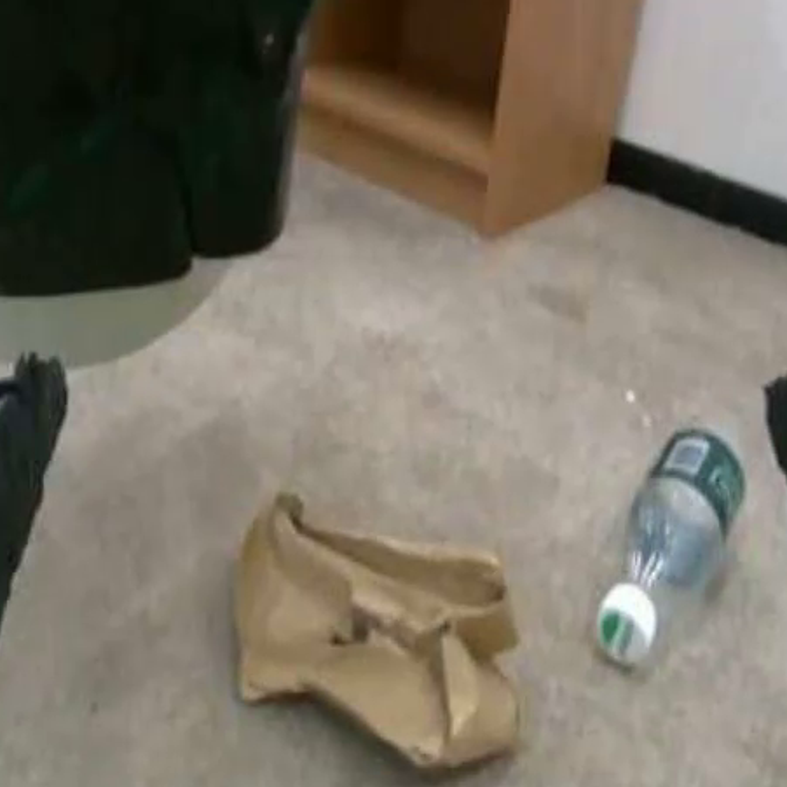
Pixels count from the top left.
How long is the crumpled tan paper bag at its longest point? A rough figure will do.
158 mm
